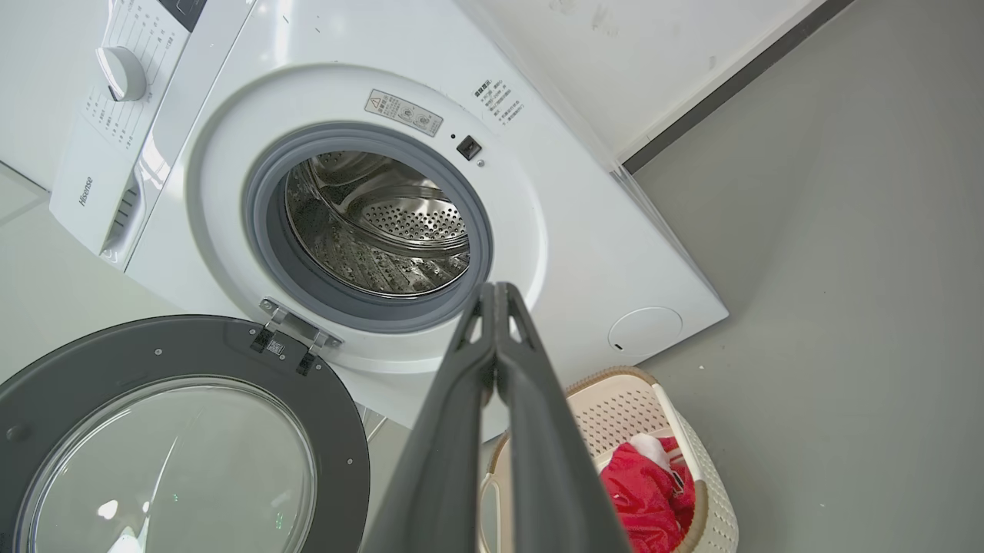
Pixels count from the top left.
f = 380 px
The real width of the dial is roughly 0.038 m.
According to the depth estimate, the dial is 0.387 m from the camera.
